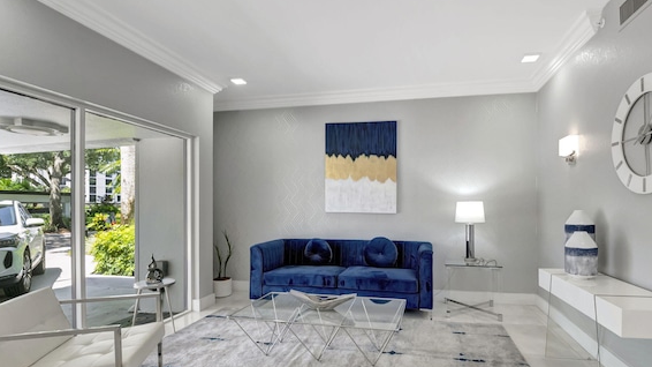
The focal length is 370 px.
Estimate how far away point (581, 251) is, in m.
2.705
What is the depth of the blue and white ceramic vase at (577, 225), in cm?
291.8
